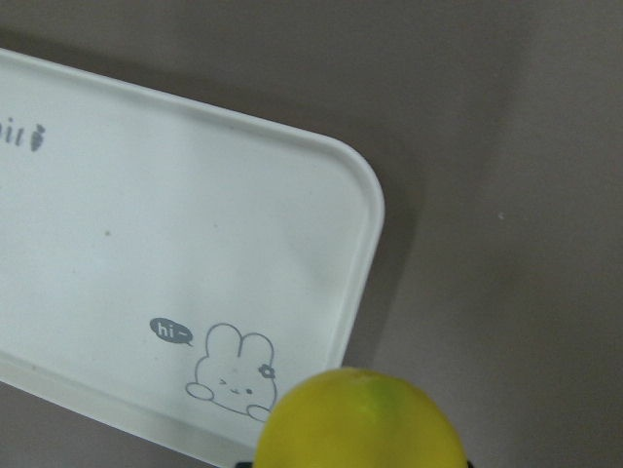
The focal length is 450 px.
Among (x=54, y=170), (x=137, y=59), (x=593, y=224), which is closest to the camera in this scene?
(x=593, y=224)

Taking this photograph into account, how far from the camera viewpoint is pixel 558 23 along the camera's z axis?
0.580 ft

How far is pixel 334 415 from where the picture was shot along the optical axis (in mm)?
127

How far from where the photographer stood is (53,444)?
1.130ft

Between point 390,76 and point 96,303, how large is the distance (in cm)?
22.2

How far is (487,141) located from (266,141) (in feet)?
0.336

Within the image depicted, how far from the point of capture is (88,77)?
229 mm

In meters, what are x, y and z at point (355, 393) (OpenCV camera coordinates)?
(0.013, 0.047, 0.132)

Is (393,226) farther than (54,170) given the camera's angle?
No

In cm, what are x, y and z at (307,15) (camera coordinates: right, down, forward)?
(-0.2, -9.6, 19.8)

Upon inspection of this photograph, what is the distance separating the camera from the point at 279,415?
137mm

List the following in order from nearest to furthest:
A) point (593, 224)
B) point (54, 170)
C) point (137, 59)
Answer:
point (593, 224), point (137, 59), point (54, 170)

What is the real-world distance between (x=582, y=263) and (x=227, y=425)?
22.8 centimetres

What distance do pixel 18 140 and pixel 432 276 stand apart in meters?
0.242

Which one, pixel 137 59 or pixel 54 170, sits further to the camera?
pixel 54 170

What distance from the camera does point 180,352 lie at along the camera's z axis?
11.06 inches

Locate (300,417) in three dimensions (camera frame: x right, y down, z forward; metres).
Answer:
(-0.004, 0.054, 0.130)

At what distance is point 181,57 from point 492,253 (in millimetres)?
177

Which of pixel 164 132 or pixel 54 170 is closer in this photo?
pixel 164 132

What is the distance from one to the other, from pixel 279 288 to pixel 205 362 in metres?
0.076

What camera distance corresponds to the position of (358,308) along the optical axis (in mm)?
241

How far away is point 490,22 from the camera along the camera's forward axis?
183mm

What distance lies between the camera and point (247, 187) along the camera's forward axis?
23.2 cm
